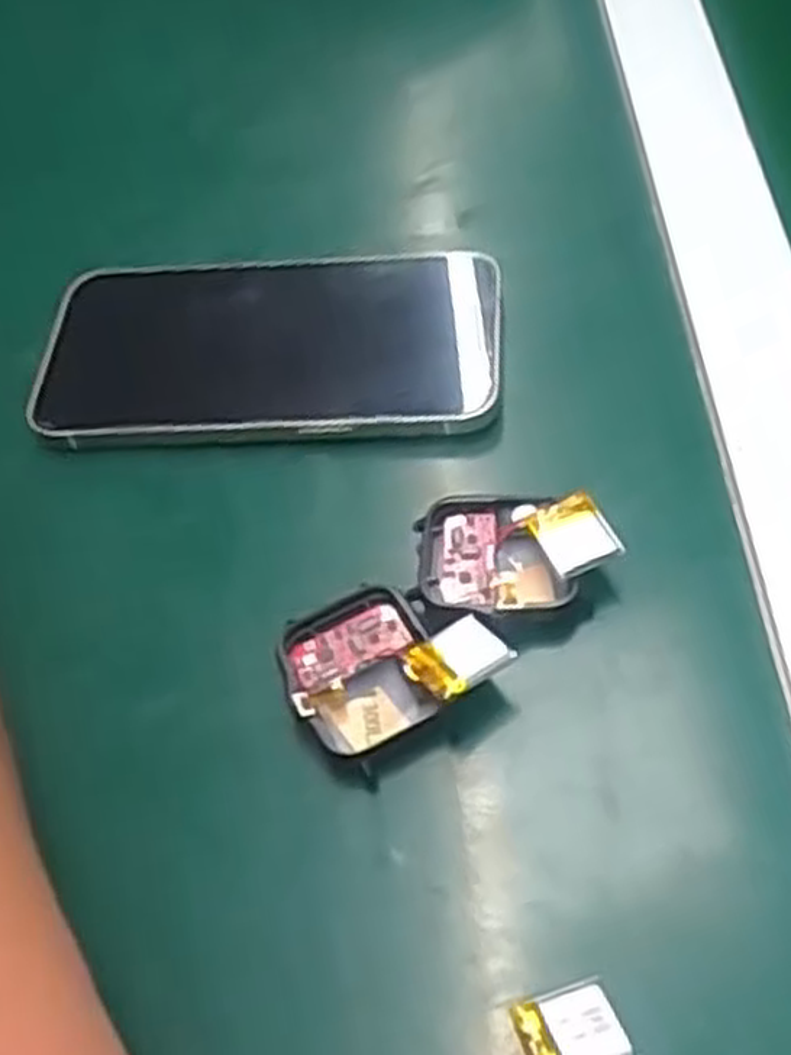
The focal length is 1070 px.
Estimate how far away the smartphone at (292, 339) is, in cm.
34.1
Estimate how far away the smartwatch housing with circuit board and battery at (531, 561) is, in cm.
28.8
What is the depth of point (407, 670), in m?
0.265
